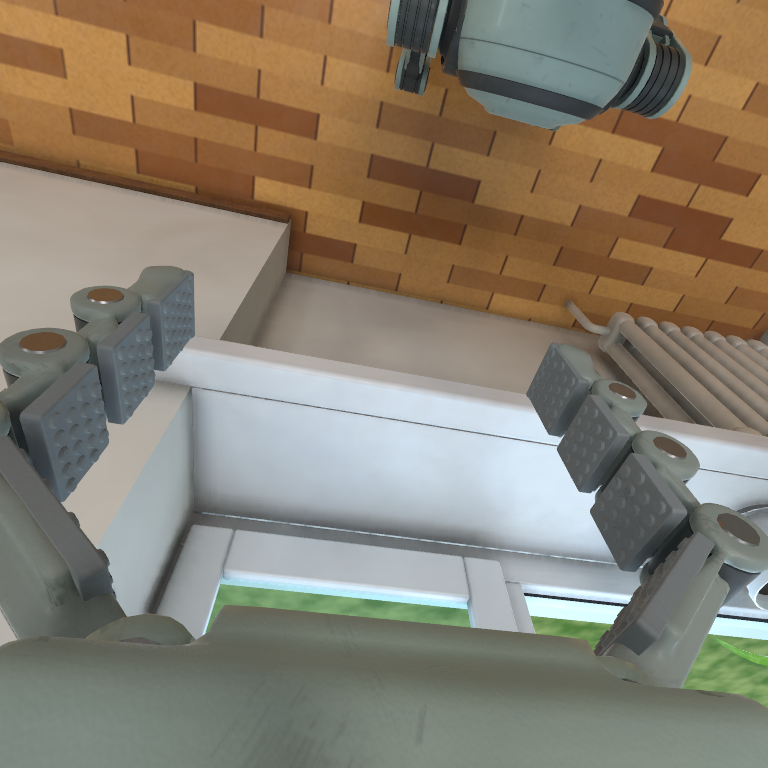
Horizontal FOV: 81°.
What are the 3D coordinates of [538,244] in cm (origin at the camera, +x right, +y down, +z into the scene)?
(45.6, -41.2, 131.4)

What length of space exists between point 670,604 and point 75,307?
0.134 meters

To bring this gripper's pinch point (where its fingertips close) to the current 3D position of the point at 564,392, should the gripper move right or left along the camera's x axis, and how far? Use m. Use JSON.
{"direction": "right", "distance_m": 0.058}

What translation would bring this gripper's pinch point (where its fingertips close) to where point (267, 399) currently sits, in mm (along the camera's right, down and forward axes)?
(-148, 36, 429)

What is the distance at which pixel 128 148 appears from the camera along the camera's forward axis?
115.1 centimetres

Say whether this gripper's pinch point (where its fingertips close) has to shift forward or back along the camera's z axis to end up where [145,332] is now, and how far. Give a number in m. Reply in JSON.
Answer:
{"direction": "back", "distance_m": 0.040}

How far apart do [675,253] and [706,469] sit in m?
0.934

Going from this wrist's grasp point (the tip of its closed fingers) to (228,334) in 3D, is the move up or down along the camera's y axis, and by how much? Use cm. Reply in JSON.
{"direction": "up", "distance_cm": 6.5}

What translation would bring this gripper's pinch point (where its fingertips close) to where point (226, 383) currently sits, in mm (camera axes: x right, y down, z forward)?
(-196, 15, 412)

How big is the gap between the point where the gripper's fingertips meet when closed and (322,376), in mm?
417

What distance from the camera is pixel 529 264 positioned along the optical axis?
4.421ft

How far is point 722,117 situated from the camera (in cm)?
114.0

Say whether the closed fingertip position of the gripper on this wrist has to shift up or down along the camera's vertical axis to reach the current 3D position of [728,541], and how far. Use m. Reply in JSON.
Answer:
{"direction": "down", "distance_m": 0.046}

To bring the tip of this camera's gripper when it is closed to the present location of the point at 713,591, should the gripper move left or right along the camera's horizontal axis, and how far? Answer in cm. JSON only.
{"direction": "right", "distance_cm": 6.5}

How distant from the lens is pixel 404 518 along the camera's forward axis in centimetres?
71.4

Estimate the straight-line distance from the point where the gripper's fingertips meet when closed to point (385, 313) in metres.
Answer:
1.126

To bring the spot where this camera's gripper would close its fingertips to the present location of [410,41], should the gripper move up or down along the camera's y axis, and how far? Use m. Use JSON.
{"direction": "up", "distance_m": 0.474}

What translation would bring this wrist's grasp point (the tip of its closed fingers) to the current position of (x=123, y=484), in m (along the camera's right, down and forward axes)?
(-0.246, 0.112, 0.276)

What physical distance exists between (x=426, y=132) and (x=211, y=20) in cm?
54.9

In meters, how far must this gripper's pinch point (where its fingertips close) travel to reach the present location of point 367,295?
1.215
